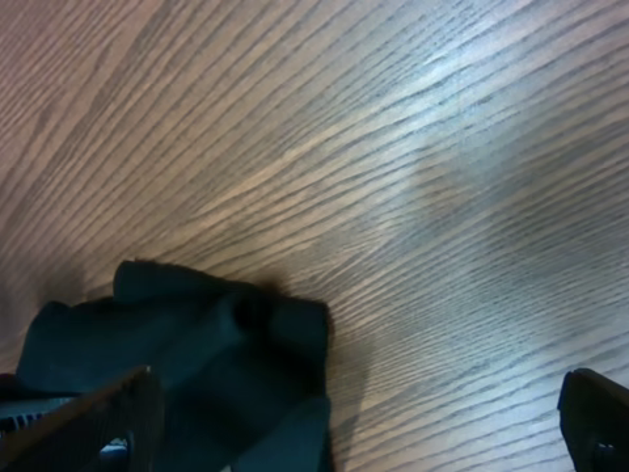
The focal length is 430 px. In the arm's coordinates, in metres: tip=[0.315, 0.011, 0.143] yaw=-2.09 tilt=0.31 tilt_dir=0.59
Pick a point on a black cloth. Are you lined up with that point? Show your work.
Black cloth: at (228, 338)
Going straight down, the gripper lands at: (439, 222)
Offset right in the image: about -0.125 m
Offset up in the image: about -0.081 m
Image right, in the arm's axes = (cos(yaw), sin(yaw)) = (cos(-2.09), sin(-2.09)) = (-0.496, -0.868)
Image up, in the arm's axes = (-sin(yaw), cos(yaw)) = (0.868, -0.496)
Move = offset right * image right + offset up * image up = -0.125 * (-0.496, -0.868) + (-0.081) * (0.868, -0.496) = (-0.008, 0.149) m
Goal = tip + move = (0.315, 0.011) + (-0.008, 0.149) = (0.307, 0.160) m
Distance to move = sqrt((-0.008)^2 + 0.149^2) = 0.149 m
Lined up (within 0.02 m)? 0.149 >= 0.02, so no
